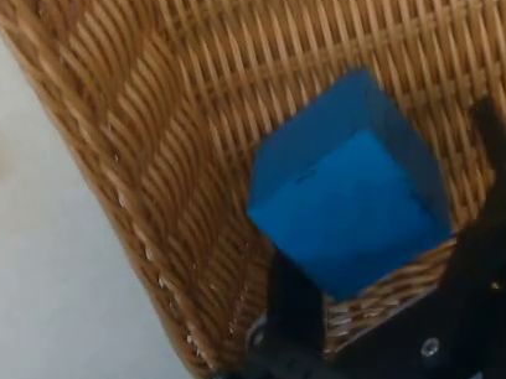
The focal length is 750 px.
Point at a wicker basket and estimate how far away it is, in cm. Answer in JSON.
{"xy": [164, 87], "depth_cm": 26.4}
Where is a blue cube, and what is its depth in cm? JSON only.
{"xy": [349, 196], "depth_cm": 23.9}
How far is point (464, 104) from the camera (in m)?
0.276
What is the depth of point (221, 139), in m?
0.288
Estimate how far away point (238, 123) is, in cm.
28.4
